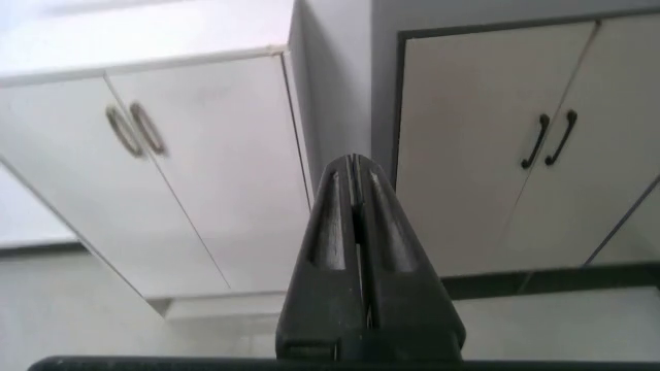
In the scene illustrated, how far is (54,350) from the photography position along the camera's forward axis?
91.3 centimetres

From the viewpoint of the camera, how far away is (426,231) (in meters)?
0.809

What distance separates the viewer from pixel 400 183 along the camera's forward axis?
67.5 cm

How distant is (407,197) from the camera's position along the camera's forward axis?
70.8cm

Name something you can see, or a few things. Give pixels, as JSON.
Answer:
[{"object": "white cabinet", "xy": [165, 164]}]
